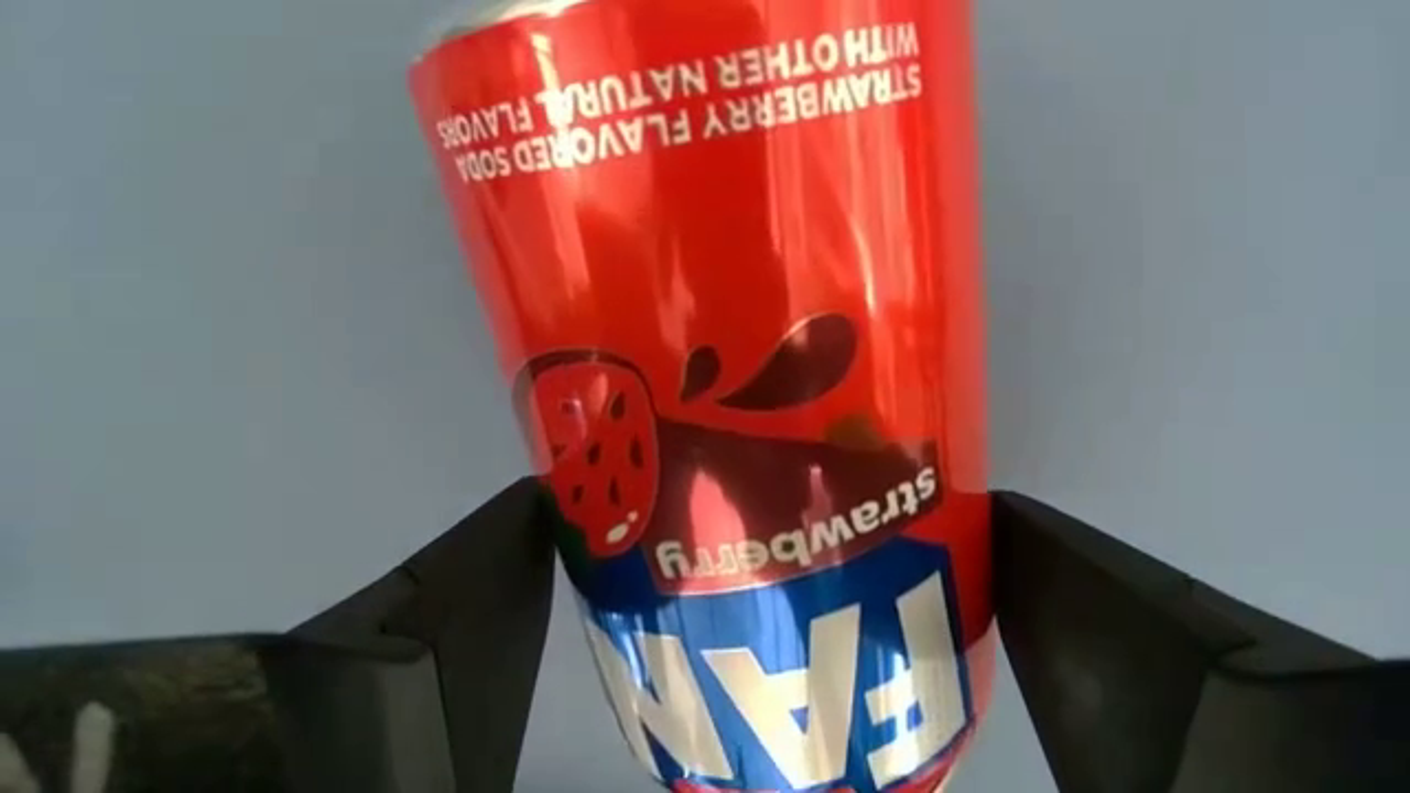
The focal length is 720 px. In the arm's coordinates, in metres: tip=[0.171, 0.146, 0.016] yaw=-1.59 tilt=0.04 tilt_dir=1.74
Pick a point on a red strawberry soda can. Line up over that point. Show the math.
Red strawberry soda can: at (728, 331)
Spot straight below the gripper: (776, 520)
Error right in the image ~ -0.008 m
Error up in the image ~ 0.037 m
Image right, in the arm's axes = (cos(yaw), sin(yaw)) = (cos(-1.59), sin(-1.59)) = (-0.019, -1.000)
Image up, in the arm's axes = (-sin(yaw), cos(yaw)) = (1.000, -0.019)
Move = error right * image right + error up * image up = -0.008 * (-0.019, -1.000) + 0.037 * (1.000, -0.019) = (0.037, 0.007) m
Target = tip + move = (0.171, 0.146) + (0.037, 0.007) = (0.208, 0.153) m
Length of the move = sqrt(0.037**2 + 0.007**2) = 0.038 m
Lined up to begin with (within 0.02 m)? 0.038 >= 0.02, so no
